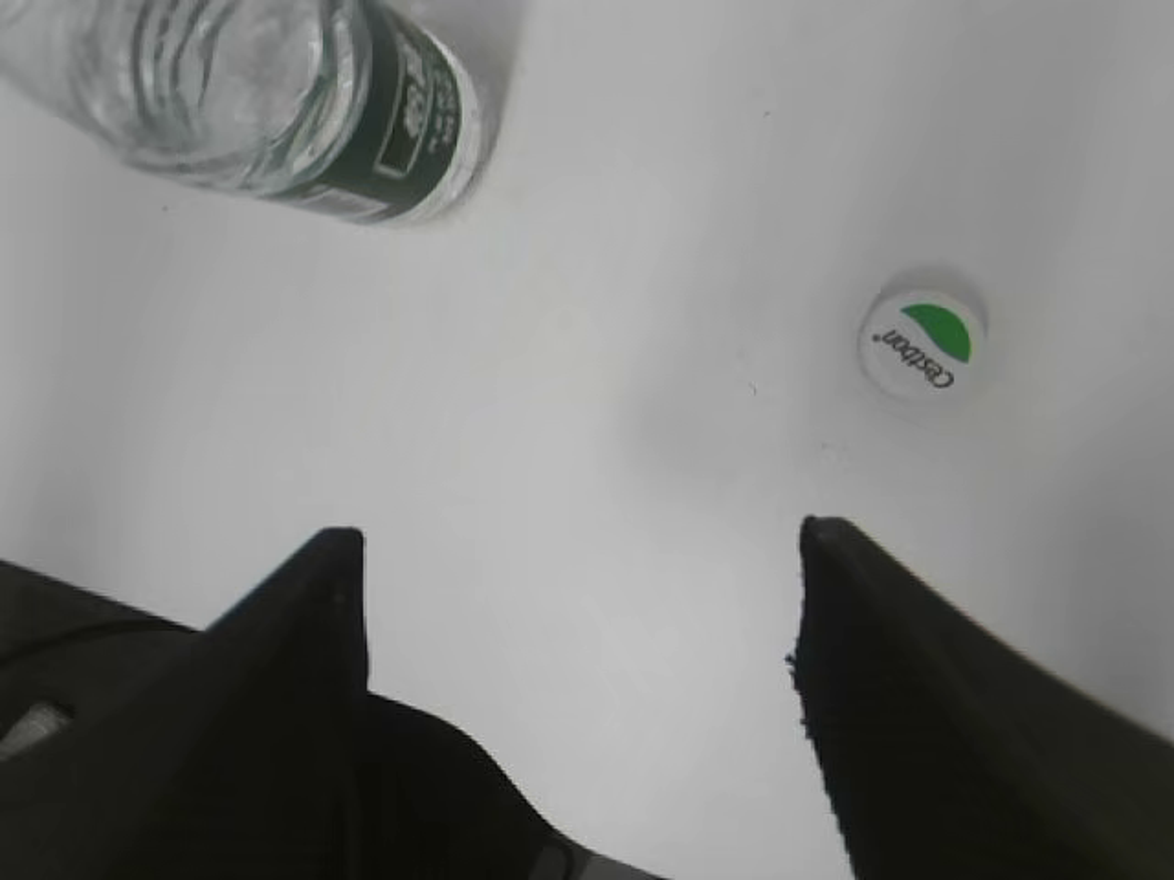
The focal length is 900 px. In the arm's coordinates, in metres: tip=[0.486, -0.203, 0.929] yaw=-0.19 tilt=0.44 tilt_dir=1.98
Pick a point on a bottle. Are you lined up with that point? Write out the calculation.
Bottle: at (320, 105)
Where the gripper would land: (701, 457)
Offset right in the image ≈ -0.069 m
Offset up in the image ≈ 0.083 m
Image right, in the arm's axes = (cos(yaw), sin(yaw)) = (cos(-0.19), sin(-0.19)) = (0.982, -0.189)
Image up, in the arm's axes = (-sin(yaw), cos(yaw)) = (0.189, 0.982)
Move = offset right × image right + offset up × image up = -0.069 × (0.982, -0.189) + 0.083 × (0.189, 0.982) = (-0.052, 0.095) m
Goal = tip + move = (0.486, -0.203) + (-0.052, 0.095) = (0.434, -0.108) m
Distance to move = √((-0.052)² + 0.095²) = 0.108 m
Lined up (within 0.02 m)? 0.108 ≥ 0.02, so no
